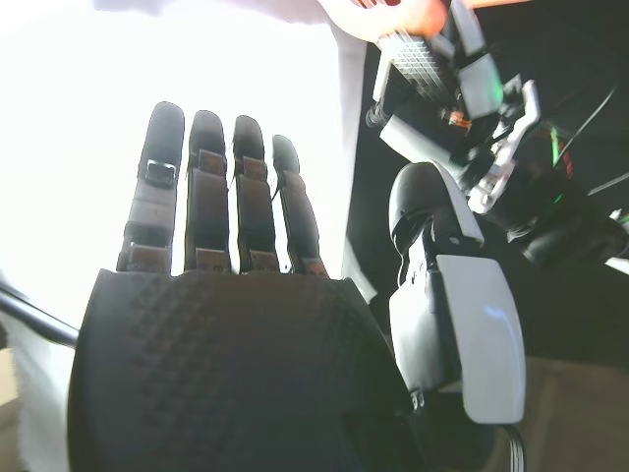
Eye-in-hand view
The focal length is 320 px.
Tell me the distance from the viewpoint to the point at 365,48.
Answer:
50.1 centimetres.
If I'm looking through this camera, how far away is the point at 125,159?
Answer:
36.1 centimetres.
